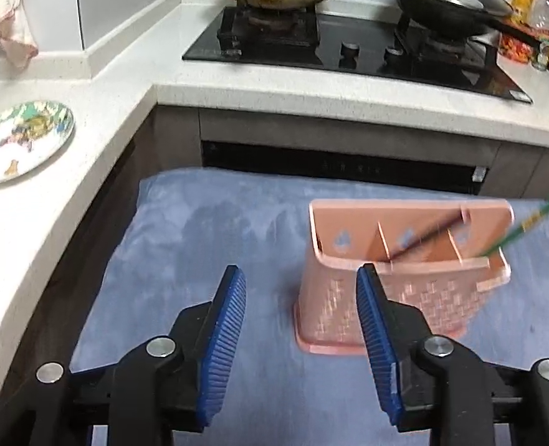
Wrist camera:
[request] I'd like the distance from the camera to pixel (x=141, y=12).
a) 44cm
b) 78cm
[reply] b
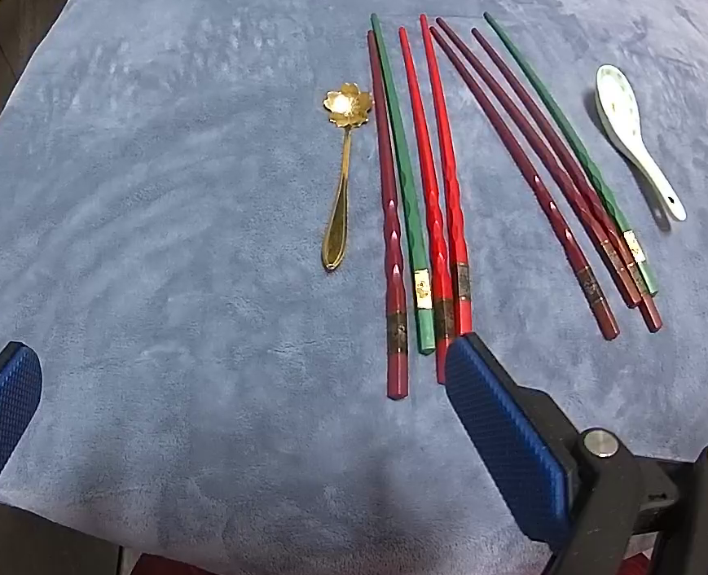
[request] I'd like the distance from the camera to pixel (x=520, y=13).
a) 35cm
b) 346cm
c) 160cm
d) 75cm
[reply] a
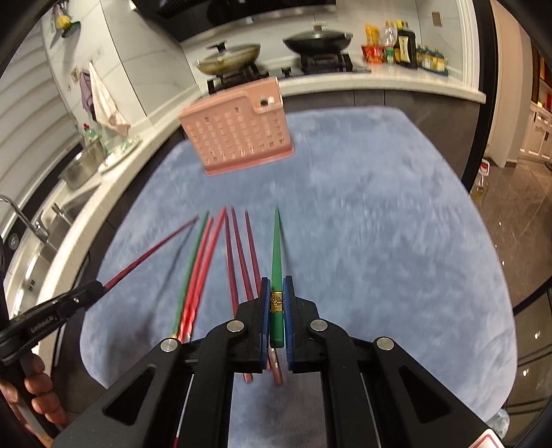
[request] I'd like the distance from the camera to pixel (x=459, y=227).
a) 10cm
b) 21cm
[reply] b
